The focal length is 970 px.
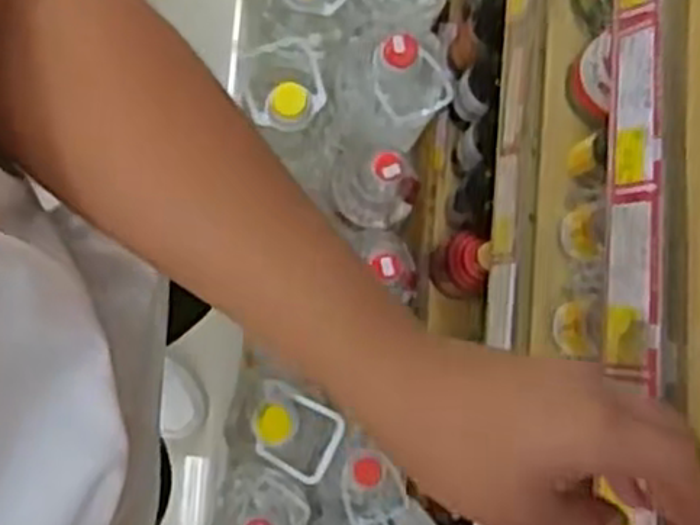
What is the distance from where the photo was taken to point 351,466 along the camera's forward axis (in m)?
1.248

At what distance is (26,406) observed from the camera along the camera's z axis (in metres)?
0.354

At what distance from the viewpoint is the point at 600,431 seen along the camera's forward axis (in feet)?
1.320

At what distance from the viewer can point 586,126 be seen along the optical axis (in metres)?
0.800

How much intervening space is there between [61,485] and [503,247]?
21.16 inches

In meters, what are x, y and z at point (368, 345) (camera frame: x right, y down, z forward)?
(0.007, 0.034, 0.414)

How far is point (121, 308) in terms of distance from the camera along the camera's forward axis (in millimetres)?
486

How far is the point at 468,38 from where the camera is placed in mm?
1361

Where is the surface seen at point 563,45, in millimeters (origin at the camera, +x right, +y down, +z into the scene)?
(181, -185, 823)

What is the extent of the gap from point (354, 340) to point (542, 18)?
1.669ft

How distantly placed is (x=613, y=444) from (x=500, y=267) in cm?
43.5

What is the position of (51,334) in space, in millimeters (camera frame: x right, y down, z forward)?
(-114, 27, 367)

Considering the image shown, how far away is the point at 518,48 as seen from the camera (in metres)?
0.839

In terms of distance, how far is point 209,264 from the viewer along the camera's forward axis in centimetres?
41.2

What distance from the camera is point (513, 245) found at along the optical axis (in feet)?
2.711
